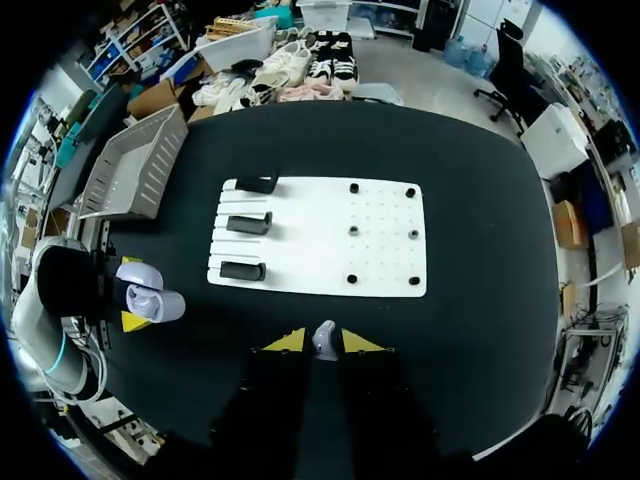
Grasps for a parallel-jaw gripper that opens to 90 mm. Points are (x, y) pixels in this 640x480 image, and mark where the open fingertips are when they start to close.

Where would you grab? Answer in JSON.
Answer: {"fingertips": [[246, 288], [250, 256]]}

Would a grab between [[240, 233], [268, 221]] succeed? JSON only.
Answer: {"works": false, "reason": "too_narrow"}

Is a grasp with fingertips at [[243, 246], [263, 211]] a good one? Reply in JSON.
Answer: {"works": true}

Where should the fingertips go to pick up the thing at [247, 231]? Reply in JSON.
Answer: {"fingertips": [[252, 243], [256, 212]]}

